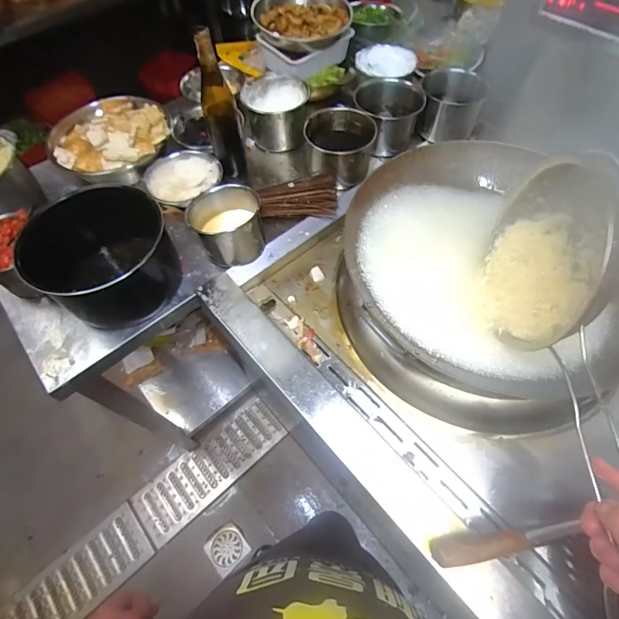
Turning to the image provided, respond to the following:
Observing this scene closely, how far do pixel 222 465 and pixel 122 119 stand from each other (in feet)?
3.443

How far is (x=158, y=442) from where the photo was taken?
4.226 ft

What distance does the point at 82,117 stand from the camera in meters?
0.824

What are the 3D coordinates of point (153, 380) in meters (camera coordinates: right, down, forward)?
(-0.523, 0.237, 1.232)

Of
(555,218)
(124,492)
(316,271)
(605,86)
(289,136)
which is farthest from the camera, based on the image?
(124,492)

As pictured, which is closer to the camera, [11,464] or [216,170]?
[216,170]

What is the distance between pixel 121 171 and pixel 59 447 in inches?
41.72

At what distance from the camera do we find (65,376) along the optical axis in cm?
62.2

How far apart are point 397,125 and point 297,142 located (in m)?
0.232

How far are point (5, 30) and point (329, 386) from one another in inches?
57.78

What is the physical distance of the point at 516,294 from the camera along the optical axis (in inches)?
22.40

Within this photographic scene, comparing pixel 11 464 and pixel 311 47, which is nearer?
pixel 311 47

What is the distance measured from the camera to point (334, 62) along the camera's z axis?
91.9 centimetres

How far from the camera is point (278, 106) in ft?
2.916

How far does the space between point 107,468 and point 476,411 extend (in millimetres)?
1240

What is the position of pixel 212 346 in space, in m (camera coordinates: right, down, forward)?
(-0.338, 0.128, 1.279)

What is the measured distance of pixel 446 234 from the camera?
2.150ft

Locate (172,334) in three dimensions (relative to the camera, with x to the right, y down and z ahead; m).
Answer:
(-0.471, 0.085, 1.258)

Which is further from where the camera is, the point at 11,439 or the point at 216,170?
the point at 11,439

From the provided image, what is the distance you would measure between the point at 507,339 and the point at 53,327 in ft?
2.506

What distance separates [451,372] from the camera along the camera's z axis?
54.6 cm

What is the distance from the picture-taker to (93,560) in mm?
1115

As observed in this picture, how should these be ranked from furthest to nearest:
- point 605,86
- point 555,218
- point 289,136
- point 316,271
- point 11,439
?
point 11,439 > point 605,86 > point 289,136 > point 316,271 > point 555,218
